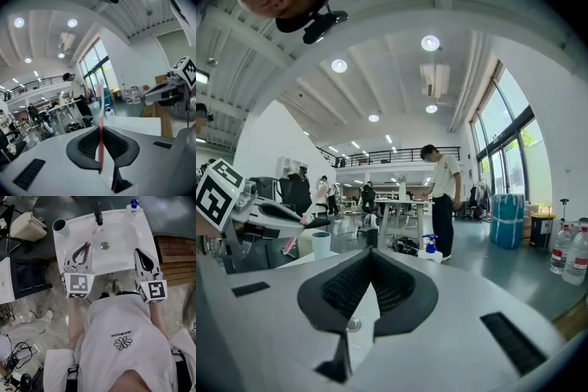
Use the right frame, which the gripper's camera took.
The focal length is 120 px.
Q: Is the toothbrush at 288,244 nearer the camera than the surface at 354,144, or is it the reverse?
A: toothbrush at 288,244
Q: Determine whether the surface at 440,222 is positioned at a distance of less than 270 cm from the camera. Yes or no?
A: yes
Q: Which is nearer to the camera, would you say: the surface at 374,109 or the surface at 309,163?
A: surface at 309,163
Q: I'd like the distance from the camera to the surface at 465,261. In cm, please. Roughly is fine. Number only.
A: 135
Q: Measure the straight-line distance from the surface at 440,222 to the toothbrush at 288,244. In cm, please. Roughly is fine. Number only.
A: 153
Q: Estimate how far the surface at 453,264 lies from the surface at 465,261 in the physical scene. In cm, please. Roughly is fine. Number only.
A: 19
